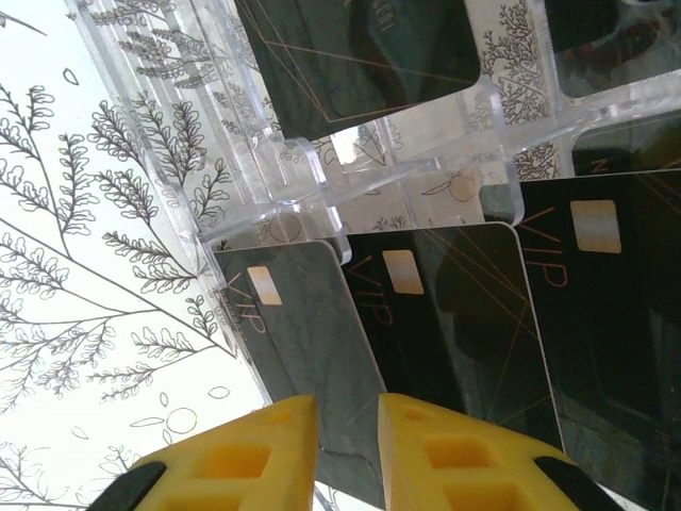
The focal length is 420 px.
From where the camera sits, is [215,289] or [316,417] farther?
[215,289]

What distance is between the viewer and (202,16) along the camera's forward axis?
0.374ft

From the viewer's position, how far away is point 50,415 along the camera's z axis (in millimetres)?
116

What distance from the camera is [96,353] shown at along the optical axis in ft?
0.386

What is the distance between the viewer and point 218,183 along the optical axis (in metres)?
0.122

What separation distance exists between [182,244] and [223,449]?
0.069 meters

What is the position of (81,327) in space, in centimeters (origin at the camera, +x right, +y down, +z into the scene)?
(-7.3, 2.0, 11.5)

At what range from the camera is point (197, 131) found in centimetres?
11.8

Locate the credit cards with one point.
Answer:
[458,319]

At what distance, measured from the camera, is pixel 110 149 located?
11.1cm

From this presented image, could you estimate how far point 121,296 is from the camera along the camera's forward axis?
0.118 m

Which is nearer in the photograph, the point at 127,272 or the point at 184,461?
the point at 184,461

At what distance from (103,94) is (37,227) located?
0.128ft

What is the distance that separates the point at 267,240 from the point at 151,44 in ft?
0.203

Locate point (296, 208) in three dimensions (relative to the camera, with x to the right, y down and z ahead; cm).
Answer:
(-1.5, -1.5, 12.9)

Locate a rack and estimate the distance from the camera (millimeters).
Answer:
[298, 170], 129 millimeters

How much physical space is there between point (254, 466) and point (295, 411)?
0.012m

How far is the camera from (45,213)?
10.8 centimetres

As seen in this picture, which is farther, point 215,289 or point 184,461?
point 215,289
